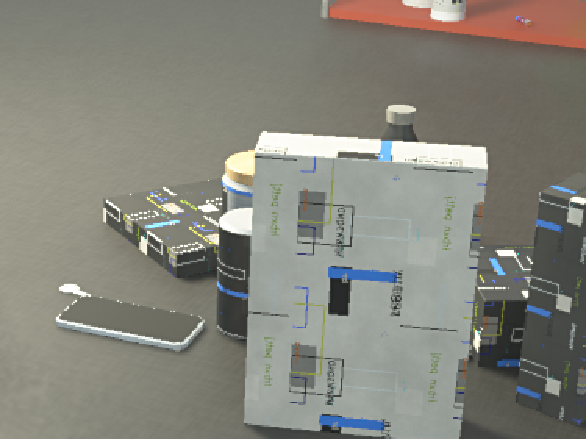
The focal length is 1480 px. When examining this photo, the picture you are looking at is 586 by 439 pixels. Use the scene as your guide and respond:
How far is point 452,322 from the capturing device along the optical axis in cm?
129.1

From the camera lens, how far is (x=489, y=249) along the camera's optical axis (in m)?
1.568

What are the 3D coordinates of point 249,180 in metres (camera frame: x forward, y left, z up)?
(1.553, 0.046, 0.041)

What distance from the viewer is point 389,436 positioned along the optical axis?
1339 mm

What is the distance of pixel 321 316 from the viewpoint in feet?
4.270

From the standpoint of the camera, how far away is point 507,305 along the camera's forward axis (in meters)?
1.454

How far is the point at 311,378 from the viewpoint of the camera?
4.347 ft

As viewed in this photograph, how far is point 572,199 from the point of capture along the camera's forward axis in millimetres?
1320

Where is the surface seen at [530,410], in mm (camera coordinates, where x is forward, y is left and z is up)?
(1403, -220, -177)

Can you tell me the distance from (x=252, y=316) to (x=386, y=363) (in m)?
0.125

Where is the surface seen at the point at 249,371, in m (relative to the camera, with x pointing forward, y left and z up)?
(1.328, 0.039, -0.136)

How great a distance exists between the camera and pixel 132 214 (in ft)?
5.661

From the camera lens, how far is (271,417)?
1344mm
